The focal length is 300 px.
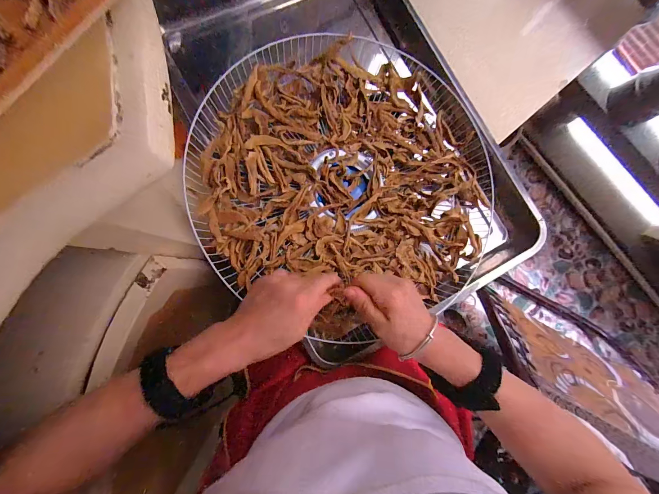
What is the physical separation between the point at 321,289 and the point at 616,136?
0.967 metres

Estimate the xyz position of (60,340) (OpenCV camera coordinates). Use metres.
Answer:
(-0.234, 0.081, 0.259)

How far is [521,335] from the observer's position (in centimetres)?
60.4

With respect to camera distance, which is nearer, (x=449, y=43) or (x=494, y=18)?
(x=494, y=18)

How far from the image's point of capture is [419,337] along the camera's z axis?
297 millimetres

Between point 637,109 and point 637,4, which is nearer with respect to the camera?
point 637,4

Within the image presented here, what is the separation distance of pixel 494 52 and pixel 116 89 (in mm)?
1049

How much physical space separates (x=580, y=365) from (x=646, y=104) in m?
0.632

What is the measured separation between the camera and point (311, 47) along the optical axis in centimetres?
43.8

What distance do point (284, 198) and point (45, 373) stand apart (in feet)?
0.988

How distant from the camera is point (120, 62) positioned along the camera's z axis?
16.2cm

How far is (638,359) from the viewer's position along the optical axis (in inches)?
37.27

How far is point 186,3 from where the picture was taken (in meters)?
0.455

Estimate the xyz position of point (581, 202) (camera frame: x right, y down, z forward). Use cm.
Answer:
(79.0, -13.9, 93.3)

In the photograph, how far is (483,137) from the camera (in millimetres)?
451

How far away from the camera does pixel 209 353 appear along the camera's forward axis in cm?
26.3

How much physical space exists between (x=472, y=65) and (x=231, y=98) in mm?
856

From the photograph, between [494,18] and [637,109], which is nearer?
[637,109]

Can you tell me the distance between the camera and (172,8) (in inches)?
17.59

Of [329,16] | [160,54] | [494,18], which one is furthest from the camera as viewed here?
[494,18]

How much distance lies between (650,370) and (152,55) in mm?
1468

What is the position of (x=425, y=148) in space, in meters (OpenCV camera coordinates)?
(0.157, -0.162, 0.490)

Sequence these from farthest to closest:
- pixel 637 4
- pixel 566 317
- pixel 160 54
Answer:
pixel 566 317
pixel 637 4
pixel 160 54
